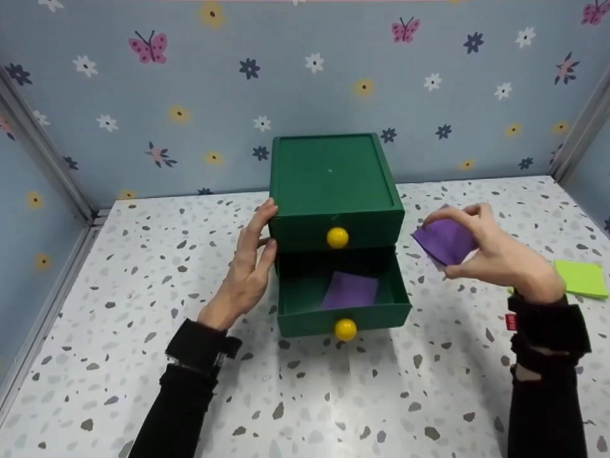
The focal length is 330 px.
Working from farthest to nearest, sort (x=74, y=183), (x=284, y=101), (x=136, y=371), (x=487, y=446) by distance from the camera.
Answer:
1. (x=74, y=183)
2. (x=284, y=101)
3. (x=136, y=371)
4. (x=487, y=446)

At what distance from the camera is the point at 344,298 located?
19.99 inches

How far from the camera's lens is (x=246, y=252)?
45.1cm

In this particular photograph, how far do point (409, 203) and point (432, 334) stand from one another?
33.8 centimetres

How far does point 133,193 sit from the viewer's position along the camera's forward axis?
0.832 m

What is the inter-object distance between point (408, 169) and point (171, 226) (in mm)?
576

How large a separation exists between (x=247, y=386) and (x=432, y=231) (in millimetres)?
360

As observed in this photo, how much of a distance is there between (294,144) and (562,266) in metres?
0.562

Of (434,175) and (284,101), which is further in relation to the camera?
(434,175)

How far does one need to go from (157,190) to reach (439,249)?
0.670 meters

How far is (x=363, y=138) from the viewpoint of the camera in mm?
578

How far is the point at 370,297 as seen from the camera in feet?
1.653

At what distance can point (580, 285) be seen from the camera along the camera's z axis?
0.592 m

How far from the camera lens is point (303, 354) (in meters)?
0.543

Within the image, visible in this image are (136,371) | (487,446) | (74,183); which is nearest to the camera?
(487,446)

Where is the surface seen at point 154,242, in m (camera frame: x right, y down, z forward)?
(-0.323, 0.030, 0.734)

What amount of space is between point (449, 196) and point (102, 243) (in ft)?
2.611

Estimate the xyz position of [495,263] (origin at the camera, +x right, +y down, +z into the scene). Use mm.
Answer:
(221, 40, 378)

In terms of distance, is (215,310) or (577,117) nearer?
(215,310)

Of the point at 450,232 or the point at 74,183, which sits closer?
the point at 450,232

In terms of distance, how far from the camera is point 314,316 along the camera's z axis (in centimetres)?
46.5

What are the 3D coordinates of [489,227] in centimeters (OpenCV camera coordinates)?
(22.6, -0.2, 39.8)

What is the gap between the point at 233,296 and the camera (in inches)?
17.68
